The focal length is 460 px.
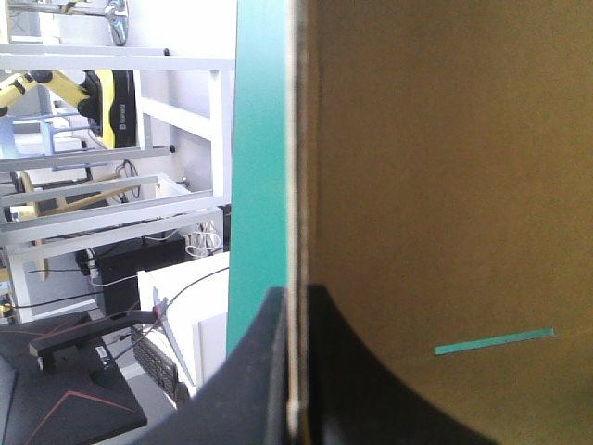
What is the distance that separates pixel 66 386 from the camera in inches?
54.59

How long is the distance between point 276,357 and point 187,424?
0.023 meters

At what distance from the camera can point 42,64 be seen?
1423 mm

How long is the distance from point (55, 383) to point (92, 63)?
3.269 ft

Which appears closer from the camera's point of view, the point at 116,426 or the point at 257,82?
the point at 257,82

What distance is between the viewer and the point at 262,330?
3.65 inches

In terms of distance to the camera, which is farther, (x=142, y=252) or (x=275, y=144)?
(x=142, y=252)

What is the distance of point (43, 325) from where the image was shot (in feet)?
5.396

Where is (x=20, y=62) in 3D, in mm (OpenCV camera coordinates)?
(-825, -417, 1406)

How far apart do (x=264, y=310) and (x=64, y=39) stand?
13.673 ft

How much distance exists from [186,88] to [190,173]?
49.0cm

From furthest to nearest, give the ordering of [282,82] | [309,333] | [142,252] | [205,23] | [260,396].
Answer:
[142,252] → [205,23] → [282,82] → [309,333] → [260,396]

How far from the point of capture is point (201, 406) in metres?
0.068

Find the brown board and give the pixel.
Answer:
(445,185)

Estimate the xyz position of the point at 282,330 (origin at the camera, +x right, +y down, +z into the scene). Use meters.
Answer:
(-0.002, 0.026, 0.093)

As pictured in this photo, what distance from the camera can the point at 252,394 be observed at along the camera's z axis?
7.1cm

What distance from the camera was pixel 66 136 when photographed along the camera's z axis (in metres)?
3.691

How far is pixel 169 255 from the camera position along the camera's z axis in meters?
2.761
